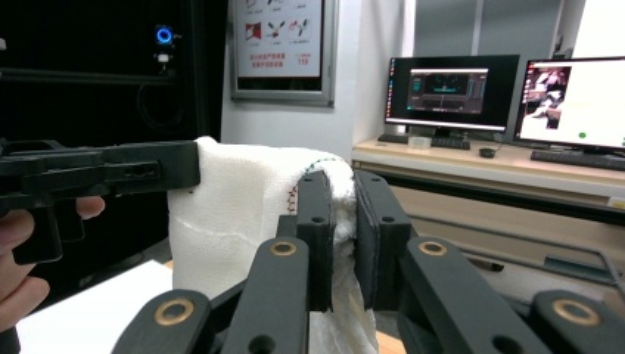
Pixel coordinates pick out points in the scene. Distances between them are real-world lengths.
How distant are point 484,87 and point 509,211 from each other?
2.095 feet

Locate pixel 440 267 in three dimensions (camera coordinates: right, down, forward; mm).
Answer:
(25, 18, 63)

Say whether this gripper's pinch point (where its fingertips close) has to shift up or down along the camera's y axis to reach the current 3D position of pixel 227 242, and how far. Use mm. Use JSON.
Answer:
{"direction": "down", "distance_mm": 28}

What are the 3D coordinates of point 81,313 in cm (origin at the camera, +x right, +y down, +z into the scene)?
(-39.2, 23.4, 54.2)

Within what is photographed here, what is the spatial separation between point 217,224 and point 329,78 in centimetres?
138.8

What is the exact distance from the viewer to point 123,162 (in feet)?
0.510

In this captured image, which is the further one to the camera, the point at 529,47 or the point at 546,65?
the point at 529,47

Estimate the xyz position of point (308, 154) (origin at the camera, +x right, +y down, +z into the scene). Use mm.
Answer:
(-1, -9, 132)

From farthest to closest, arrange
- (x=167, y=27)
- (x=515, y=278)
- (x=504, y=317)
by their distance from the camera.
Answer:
(x=515, y=278), (x=167, y=27), (x=504, y=317)

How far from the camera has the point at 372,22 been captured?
1479 mm

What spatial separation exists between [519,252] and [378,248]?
146.1 centimetres

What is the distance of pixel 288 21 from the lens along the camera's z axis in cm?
151.7

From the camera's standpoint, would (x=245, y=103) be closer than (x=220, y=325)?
No

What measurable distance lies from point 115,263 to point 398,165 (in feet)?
4.832

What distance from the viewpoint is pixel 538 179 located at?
3.731 feet

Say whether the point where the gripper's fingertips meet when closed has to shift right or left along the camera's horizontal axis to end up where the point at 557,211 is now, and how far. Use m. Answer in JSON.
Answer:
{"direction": "right", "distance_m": 0.668}

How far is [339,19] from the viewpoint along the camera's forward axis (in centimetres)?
139.6

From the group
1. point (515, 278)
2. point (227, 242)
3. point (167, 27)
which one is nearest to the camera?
point (227, 242)

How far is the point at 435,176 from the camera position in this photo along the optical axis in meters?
1.331

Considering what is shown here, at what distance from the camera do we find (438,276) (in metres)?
0.060

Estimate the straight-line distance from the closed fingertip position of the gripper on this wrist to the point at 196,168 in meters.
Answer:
0.088

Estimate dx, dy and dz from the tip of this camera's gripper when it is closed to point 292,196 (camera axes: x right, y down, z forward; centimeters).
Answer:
(-1.6, 0.1, 0.6)

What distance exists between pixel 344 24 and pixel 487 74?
729mm

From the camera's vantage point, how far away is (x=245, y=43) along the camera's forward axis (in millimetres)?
1671

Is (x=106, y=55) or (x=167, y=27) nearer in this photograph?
(x=106, y=55)

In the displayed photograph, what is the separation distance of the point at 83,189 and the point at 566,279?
153.2 cm

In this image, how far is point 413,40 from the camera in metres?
1.875
